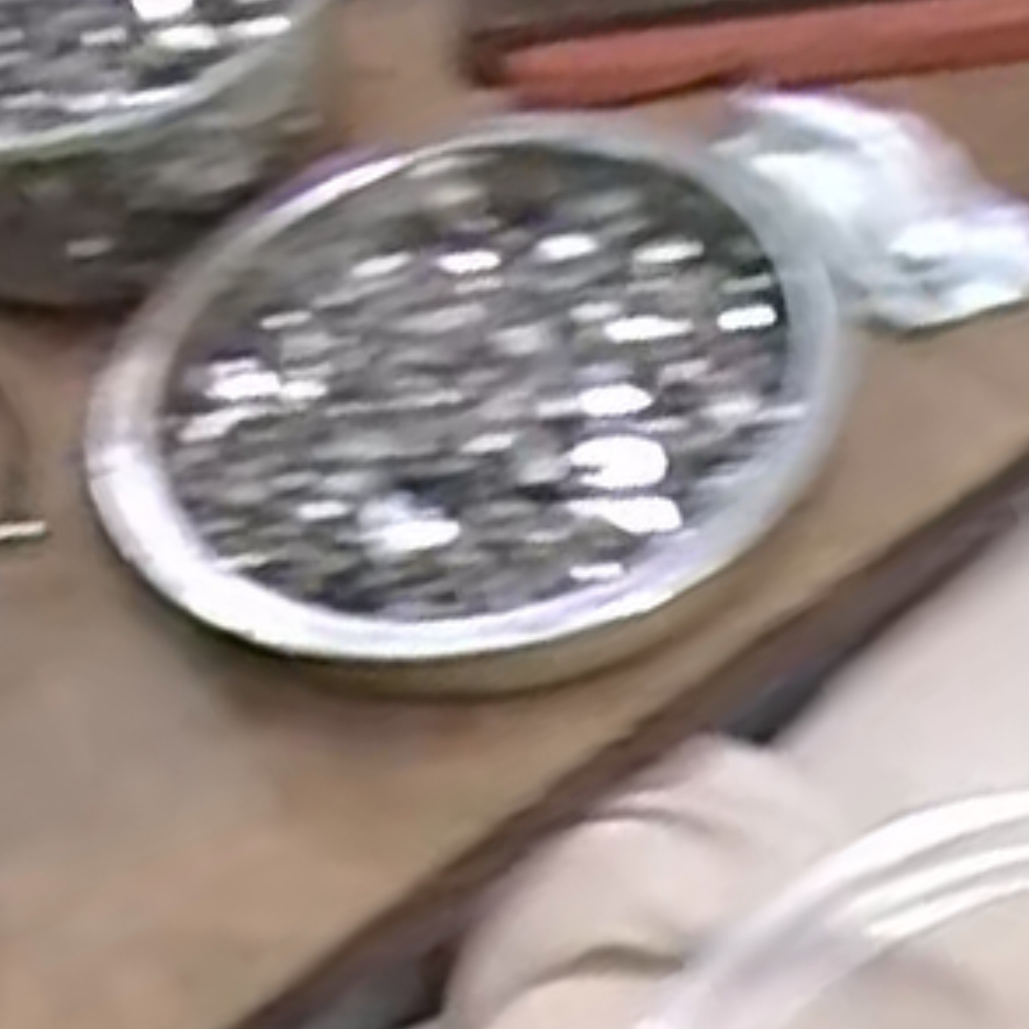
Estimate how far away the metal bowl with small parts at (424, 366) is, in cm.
41.5
